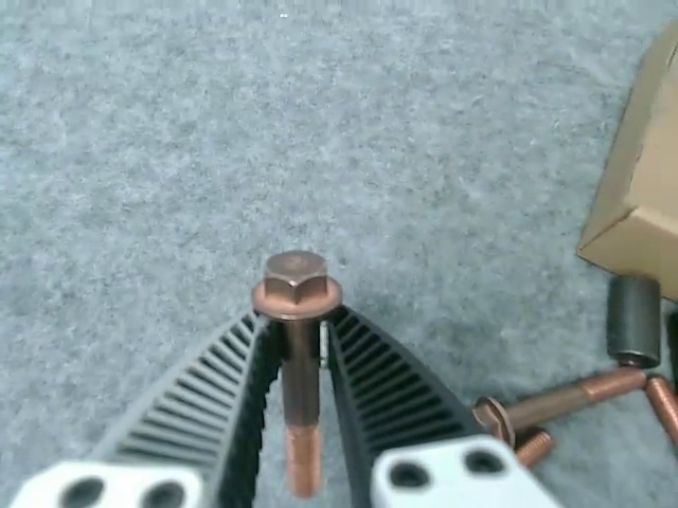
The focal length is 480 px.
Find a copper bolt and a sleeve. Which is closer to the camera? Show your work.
Copper bolt: at (301, 381), depth ~ 12.6 cm
Sleeve: at (635, 320), depth ~ 18.4 cm
Comparison: 12.6 < 18.4
Closer: copper bolt
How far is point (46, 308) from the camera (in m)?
0.19
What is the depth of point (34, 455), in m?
0.16
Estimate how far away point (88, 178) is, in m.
0.22
